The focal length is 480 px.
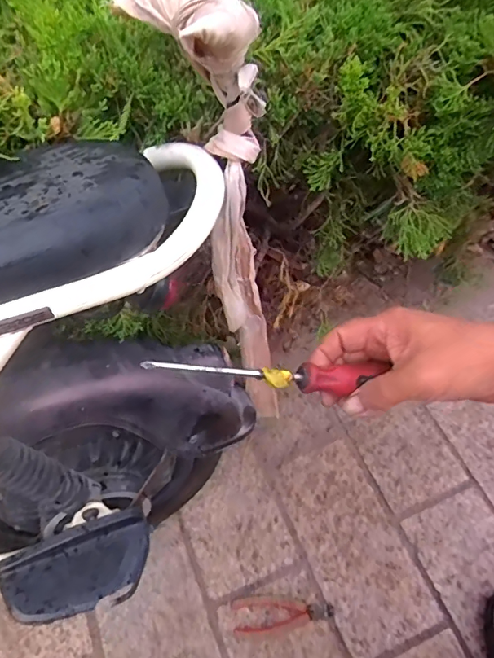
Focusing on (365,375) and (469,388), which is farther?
(365,375)

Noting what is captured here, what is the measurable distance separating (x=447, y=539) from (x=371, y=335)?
1.850ft

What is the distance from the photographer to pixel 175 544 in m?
0.742

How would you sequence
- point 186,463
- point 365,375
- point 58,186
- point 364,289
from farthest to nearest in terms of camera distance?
point 364,289
point 186,463
point 365,375
point 58,186

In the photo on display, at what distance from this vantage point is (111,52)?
375 mm

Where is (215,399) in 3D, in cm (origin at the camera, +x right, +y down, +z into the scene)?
(-3.7, 8.2, 55.4)

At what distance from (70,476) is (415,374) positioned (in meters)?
0.347

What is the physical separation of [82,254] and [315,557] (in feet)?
2.057

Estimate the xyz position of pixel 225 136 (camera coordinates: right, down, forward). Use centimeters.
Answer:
(-1.7, -14.7, 36.4)

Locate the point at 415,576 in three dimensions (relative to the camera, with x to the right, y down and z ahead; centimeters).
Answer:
(26.0, 38.2, 73.5)

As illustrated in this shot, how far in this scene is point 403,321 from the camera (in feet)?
1.194

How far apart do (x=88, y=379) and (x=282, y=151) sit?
11.53 inches

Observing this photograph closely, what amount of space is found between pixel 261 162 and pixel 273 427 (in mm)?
514

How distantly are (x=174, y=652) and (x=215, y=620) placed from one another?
0.221ft

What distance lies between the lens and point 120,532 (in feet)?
1.733

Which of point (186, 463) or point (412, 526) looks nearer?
point (186, 463)

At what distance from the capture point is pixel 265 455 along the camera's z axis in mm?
825

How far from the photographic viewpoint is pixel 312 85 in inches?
15.28

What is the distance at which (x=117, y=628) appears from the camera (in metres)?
0.677

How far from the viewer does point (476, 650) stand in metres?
0.687

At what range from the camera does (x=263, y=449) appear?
82.7 cm

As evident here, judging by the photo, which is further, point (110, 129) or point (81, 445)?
point (81, 445)

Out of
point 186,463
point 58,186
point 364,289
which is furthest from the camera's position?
point 364,289
